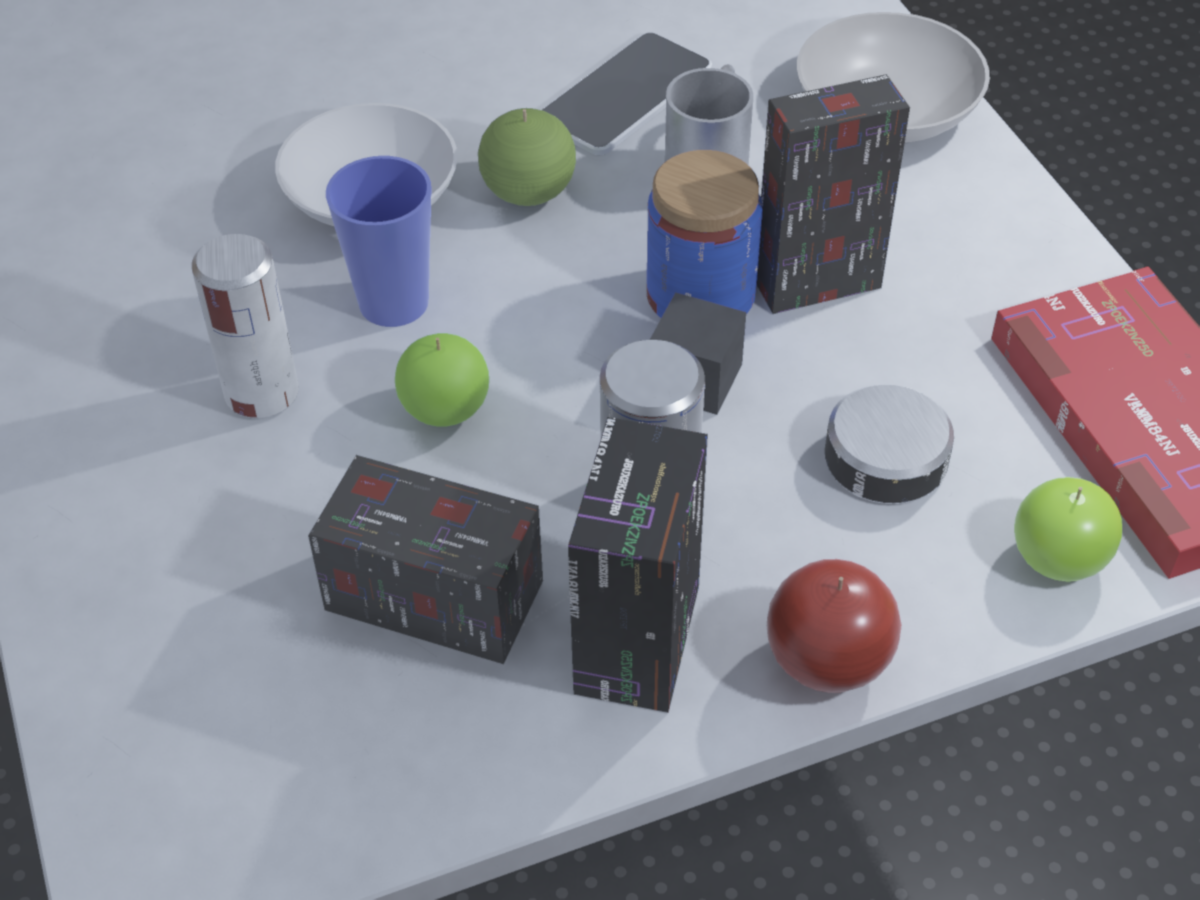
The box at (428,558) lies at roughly one hundred five centimetres from the camera.
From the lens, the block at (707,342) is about one hundred twenty centimetres away.
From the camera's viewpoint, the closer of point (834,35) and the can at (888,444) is the can at (888,444).
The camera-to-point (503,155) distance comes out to one hundred thirty-two centimetres.
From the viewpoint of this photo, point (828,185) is one hundred twenty-one centimetres away.
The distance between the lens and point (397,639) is one hundred ten centimetres.
